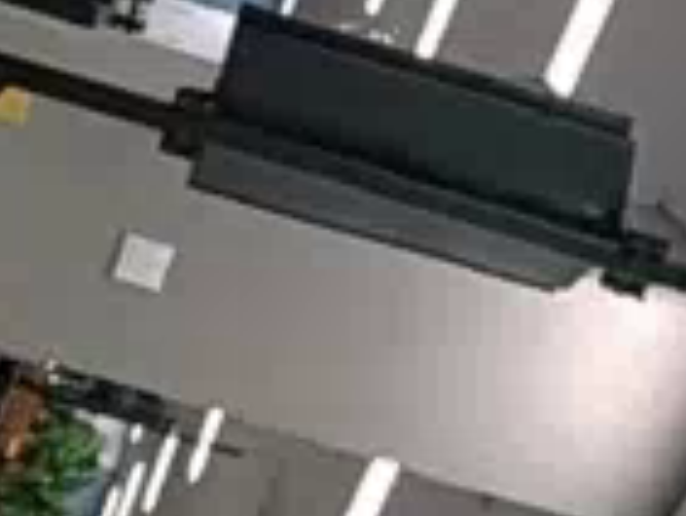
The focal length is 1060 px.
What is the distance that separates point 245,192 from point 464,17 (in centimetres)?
423.7

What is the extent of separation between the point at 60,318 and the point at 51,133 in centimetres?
46.9

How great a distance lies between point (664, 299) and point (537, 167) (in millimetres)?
963

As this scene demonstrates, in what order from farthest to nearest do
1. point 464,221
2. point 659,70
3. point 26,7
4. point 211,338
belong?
point 659,70 → point 211,338 → point 26,7 → point 464,221

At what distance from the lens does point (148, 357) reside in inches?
100.99

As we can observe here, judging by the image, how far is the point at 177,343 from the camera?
8.382 feet

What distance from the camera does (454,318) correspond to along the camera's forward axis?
101.99 inches

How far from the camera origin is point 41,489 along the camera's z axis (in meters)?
7.385

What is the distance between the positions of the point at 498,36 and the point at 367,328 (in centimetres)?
291.8

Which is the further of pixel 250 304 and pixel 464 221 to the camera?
pixel 250 304

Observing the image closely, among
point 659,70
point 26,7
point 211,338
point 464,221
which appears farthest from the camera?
point 659,70

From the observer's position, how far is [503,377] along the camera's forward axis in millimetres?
2664

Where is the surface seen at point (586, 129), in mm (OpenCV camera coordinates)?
(393, -217, 1802)

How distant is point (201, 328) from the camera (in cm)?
254.3

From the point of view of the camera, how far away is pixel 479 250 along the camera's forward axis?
182.3 centimetres

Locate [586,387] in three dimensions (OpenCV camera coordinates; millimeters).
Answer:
(569, 302, 2694)

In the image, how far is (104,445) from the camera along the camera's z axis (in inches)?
300.03

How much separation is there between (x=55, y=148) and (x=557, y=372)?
1.307 metres

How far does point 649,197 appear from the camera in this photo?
3450 millimetres

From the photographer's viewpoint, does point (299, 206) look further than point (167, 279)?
No

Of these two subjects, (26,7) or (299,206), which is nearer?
(299,206)

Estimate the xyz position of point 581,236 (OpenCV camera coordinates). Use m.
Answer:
(0.373, -0.040, 1.769)

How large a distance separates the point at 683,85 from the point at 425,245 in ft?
6.252
